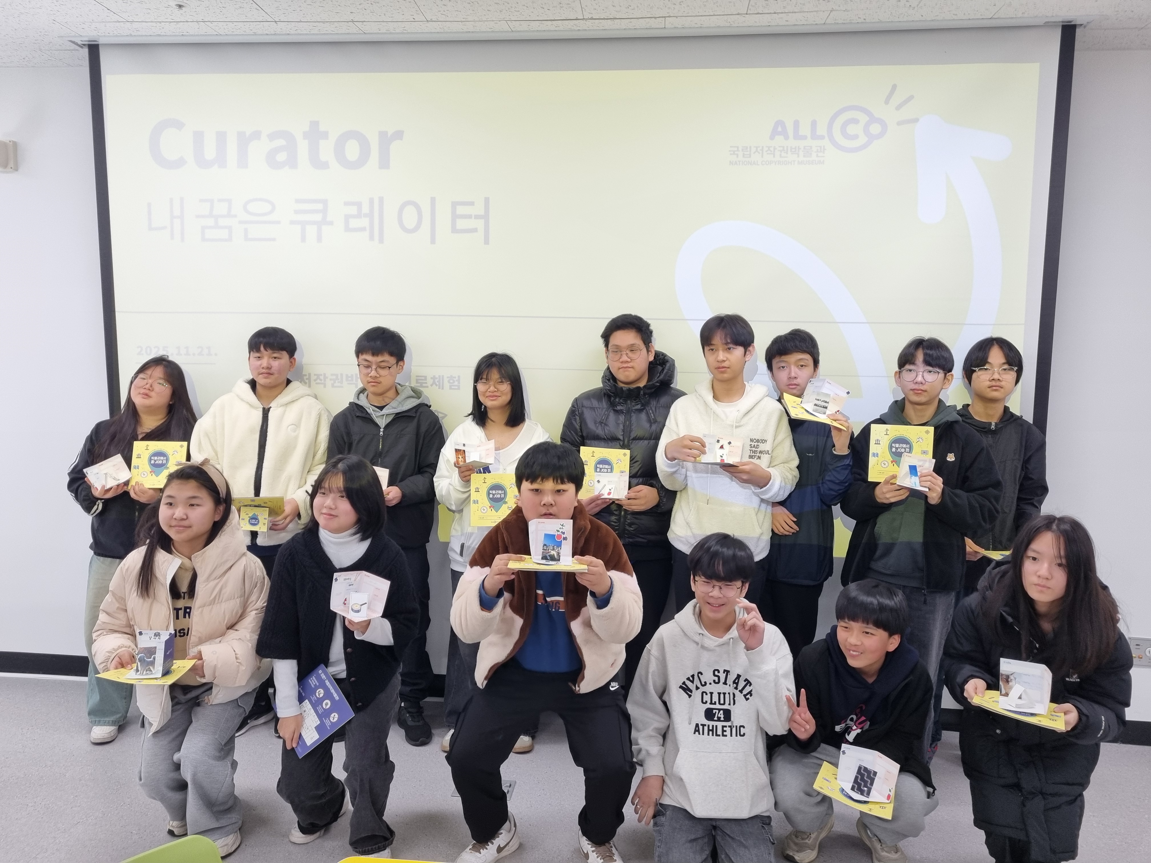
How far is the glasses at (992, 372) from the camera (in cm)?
301.3
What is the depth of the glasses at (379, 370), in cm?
324.6
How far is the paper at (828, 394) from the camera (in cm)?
296.0
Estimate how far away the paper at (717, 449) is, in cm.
292.5
